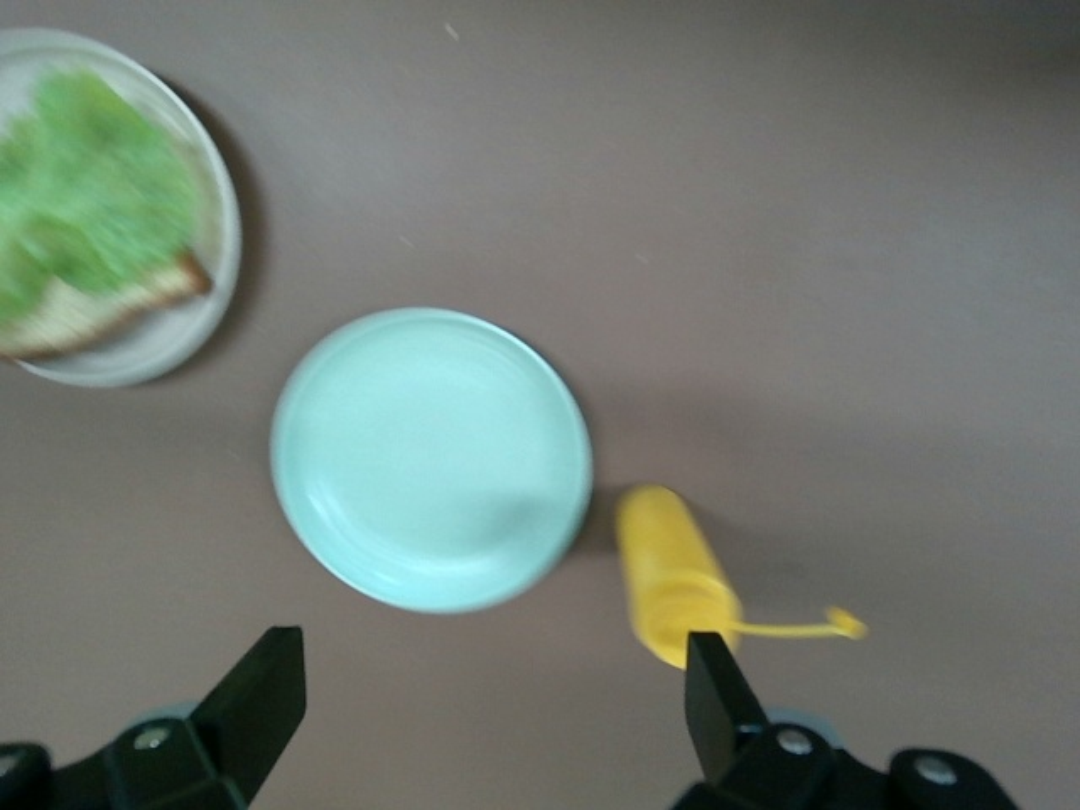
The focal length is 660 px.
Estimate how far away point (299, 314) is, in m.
0.422
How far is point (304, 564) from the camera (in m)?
0.458
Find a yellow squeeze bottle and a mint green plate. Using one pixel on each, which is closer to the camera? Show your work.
Yellow squeeze bottle: at (680, 591), depth ≈ 30.7 cm
Mint green plate: at (432, 459), depth ≈ 43.3 cm
Comparison: 30.7 < 43.3
Answer: yellow squeeze bottle
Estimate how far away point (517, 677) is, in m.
0.474
